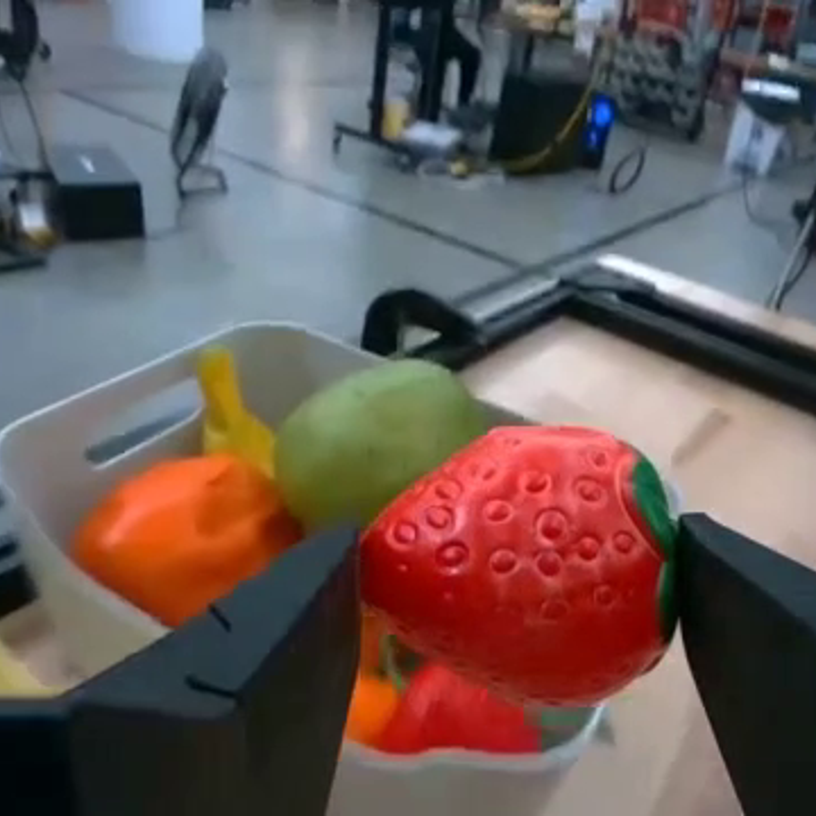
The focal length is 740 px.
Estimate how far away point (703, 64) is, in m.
4.289
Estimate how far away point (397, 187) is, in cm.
372.0
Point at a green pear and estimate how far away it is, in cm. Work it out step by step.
Pixel: (384, 422)
Edge pixels: (286, 501), (450, 372)
Span in the image = √((450 - 286)² + (501 - 372)²) = 209 px
Actual span ≈ 6.8 cm
Depth = focal length · actual span / span in the image = 740 · 6.8 / 209 = 24.1 cm
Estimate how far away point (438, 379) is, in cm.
24.7
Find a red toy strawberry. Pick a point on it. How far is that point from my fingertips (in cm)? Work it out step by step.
Where the fingertips would meet: pixel (525, 543), depth ≈ 11.0 cm
Red toy strawberry: pixel (520, 547), depth ≈ 9.3 cm
Forward = object depth - fingertip depth = 9.3 - 11.0 = -1.7 cm
Right of the fingertips ≈ -0.2 cm
Down from the fingertips ≈ -0.2 cm
Total distance = √(forward² + right² + down²) = √((-1.7)² + (-0.2)² + (-0.2)²) = 1.7 cm
